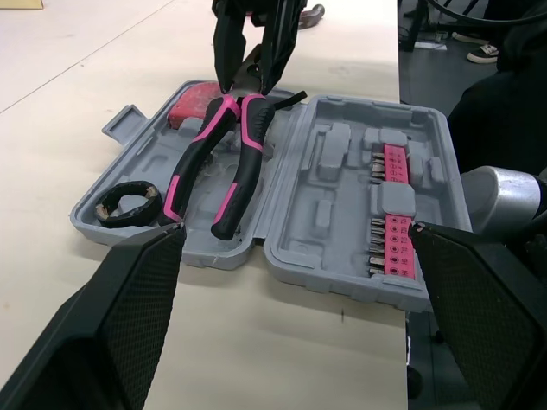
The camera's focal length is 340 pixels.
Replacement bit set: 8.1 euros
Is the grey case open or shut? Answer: Open
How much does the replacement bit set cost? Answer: The replacement bit set costs 8.1 euros.
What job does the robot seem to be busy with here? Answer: Handling tools at a toolbox
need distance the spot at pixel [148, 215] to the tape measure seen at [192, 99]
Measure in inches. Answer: Approximately 5 in
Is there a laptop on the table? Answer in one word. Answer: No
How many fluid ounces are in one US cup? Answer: 8 fluid ounces
